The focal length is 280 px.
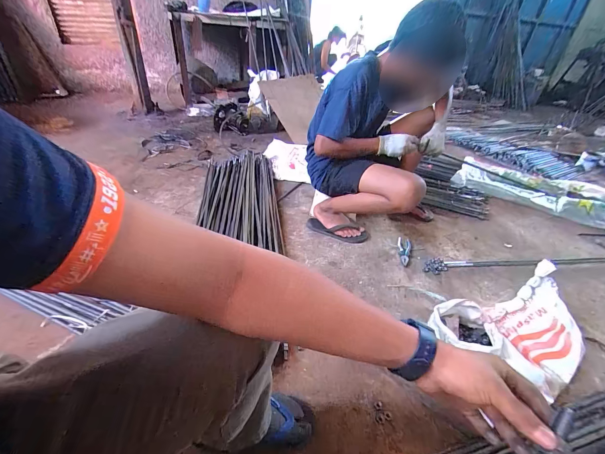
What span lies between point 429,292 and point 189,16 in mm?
2689

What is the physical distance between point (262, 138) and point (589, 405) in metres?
2.02

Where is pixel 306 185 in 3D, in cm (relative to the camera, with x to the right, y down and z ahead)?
(2.1, -23.4, 158.2)

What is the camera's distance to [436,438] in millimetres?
643

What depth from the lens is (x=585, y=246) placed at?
1315 mm

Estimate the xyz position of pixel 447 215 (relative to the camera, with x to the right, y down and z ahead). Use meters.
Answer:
(0.738, -0.058, 1.445)

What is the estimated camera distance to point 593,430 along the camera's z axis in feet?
2.15

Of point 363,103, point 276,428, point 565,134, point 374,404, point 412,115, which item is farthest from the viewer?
point 565,134

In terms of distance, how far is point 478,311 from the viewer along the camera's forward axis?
0.77 meters

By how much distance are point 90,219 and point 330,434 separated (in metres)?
0.68

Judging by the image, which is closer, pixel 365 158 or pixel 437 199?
pixel 365 158

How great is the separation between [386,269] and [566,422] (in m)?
0.83

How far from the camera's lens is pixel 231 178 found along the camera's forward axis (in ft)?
5.09

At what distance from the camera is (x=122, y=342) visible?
288 mm

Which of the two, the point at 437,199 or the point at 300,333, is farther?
the point at 437,199

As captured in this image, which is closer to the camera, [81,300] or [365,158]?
[81,300]

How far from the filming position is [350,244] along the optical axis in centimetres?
118.6

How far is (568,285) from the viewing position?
3.590 ft

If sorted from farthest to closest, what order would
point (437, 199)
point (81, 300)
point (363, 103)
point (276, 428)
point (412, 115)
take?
point (437, 199)
point (412, 115)
point (363, 103)
point (81, 300)
point (276, 428)

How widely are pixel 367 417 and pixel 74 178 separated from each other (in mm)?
747

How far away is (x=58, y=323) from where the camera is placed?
0.79 meters

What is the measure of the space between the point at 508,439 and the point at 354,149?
37.09 inches

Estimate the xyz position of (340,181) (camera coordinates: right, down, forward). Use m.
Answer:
(0.150, -0.181, 1.122)
